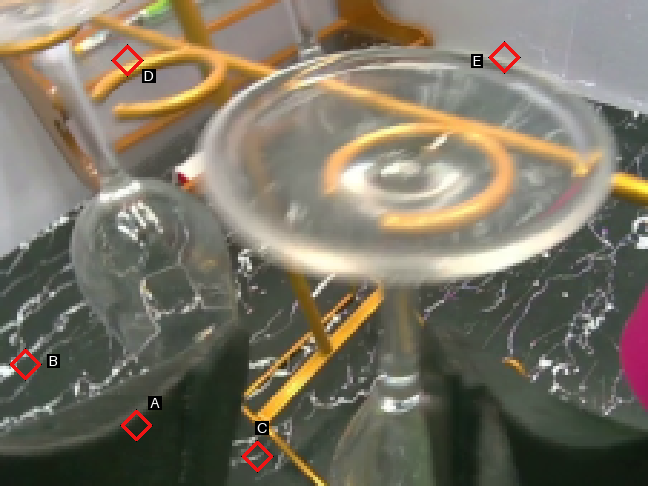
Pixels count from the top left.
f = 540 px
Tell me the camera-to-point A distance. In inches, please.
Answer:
3.0 in
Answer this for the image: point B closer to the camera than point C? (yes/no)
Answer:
no
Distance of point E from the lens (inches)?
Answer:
28.0 in
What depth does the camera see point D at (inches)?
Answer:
25.0 in
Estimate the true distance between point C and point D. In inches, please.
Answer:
18.5 in
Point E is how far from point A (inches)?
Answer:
29.3 in
